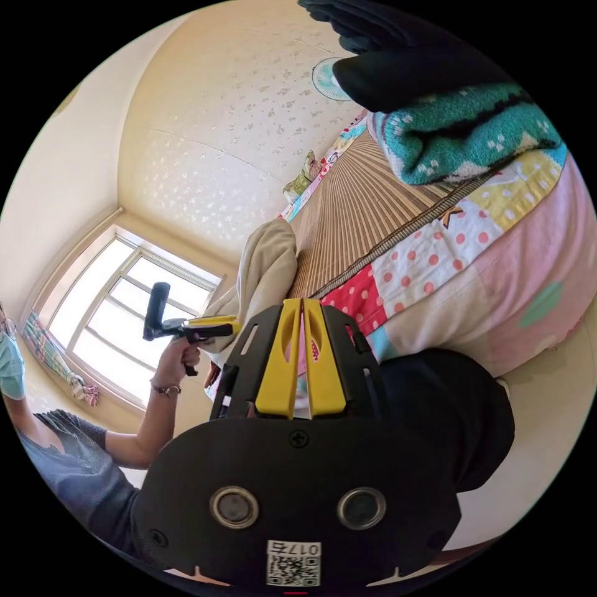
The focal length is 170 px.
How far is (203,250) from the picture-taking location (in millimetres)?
2051

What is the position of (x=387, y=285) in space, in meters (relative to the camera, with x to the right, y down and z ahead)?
(0.083, -0.017, 0.152)

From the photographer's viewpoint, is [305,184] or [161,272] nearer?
[305,184]

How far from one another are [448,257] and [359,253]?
4.55 inches

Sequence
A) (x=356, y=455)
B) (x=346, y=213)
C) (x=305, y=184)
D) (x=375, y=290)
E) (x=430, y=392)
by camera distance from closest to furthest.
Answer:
(x=356, y=455) → (x=430, y=392) → (x=375, y=290) → (x=346, y=213) → (x=305, y=184)

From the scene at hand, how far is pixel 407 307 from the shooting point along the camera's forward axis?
0.133 m

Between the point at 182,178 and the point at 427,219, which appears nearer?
the point at 427,219

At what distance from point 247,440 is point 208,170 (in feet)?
6.539

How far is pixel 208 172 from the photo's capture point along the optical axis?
1272mm

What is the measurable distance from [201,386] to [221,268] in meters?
1.419

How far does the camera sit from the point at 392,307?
0.468 feet

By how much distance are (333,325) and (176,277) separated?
2461 millimetres

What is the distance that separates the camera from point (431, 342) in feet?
0.417

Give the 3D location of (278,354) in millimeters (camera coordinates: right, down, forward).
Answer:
(-9, 23, 79)

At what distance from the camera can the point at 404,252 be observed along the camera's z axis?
14.3 centimetres

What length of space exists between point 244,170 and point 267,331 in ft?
5.861

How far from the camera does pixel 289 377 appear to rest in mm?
69

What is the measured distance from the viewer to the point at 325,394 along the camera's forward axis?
6.3 cm

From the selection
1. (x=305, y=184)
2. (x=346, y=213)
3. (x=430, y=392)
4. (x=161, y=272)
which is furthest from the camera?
(x=161, y=272)

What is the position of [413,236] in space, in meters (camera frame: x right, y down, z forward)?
(0.110, -0.066, 0.140)

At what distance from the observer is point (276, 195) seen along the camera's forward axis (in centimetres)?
146.9

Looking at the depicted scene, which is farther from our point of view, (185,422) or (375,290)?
(185,422)

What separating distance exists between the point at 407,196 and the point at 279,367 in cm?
24.2
